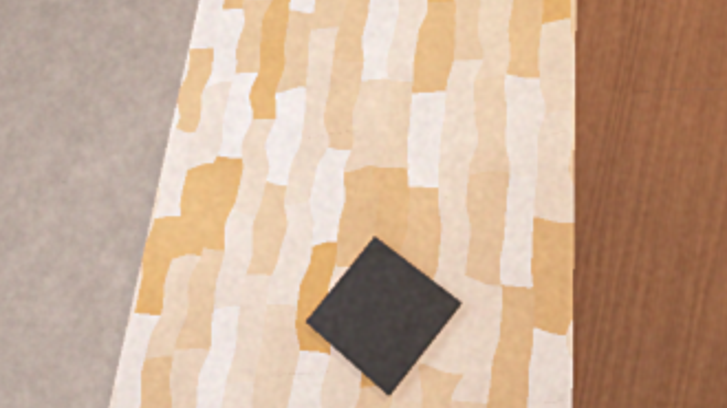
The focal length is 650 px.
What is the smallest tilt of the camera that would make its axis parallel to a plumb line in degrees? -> 25°
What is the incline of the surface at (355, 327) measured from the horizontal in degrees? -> 0°
